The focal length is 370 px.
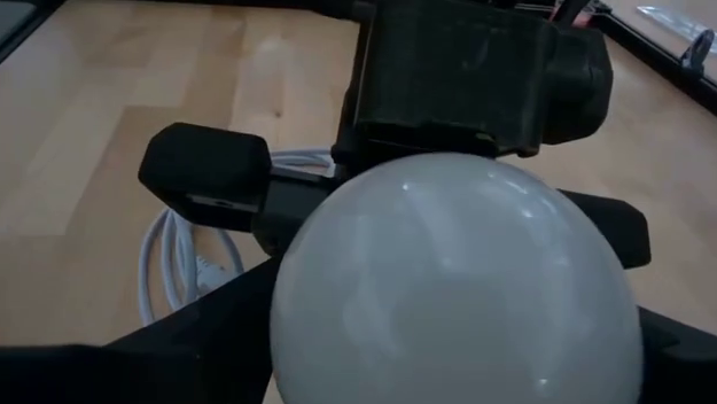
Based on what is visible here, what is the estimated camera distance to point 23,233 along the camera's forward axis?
0.707 ft

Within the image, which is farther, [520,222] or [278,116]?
[278,116]

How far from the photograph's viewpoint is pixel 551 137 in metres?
0.114

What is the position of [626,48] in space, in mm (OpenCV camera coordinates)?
(370, -211, 510)

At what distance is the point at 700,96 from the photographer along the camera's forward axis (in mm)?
423

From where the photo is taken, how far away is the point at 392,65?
0.097m

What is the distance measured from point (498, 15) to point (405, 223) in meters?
0.069

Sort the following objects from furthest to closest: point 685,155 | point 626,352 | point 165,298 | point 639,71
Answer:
1. point 639,71
2. point 685,155
3. point 165,298
4. point 626,352

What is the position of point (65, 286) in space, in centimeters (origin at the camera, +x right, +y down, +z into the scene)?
(-15.5, 4.5, 19.7)

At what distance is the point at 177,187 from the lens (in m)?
0.128

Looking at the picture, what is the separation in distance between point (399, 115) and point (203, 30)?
0.399m

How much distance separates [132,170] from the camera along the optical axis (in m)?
0.259

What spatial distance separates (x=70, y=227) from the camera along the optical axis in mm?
222

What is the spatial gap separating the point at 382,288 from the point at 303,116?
0.282m

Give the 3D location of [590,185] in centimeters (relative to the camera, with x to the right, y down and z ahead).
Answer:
(19.0, -1.4, 30.4)

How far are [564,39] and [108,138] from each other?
0.300 meters

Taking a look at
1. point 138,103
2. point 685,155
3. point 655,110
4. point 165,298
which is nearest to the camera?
point 165,298

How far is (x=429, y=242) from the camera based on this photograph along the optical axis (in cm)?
6.2

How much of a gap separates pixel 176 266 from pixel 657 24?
0.763 m

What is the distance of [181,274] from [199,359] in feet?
0.528

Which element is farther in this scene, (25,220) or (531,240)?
(25,220)

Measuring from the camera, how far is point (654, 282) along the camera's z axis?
0.241 meters

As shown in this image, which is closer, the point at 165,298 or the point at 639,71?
the point at 165,298
